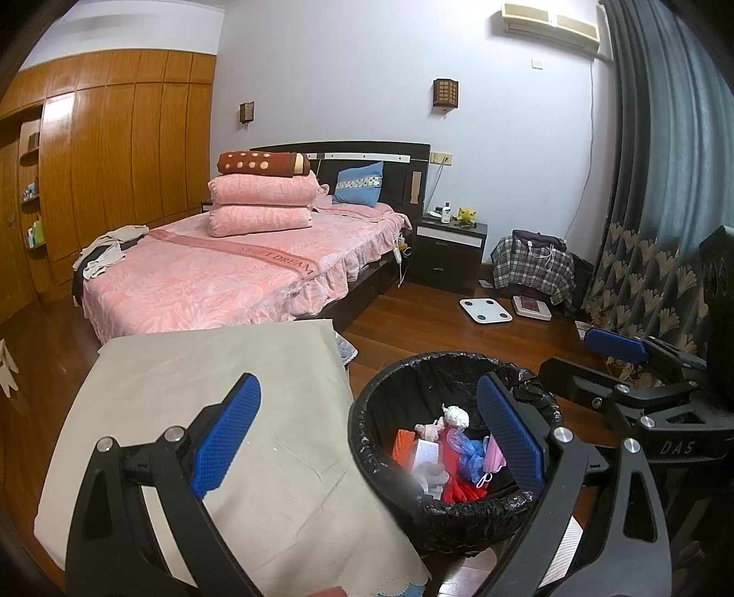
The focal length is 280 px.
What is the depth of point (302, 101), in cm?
218.0
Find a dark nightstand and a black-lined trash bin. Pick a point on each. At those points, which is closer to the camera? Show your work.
Dark nightstand: at (447, 251), depth ≈ 185.8 cm
Black-lined trash bin: at (406, 394), depth ≈ 49.1 cm
Comparison: 49.1 < 185.8
Answer: black-lined trash bin
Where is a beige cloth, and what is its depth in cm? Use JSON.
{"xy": [294, 509], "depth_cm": 26.0}
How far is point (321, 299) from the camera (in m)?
1.158
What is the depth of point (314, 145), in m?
2.285
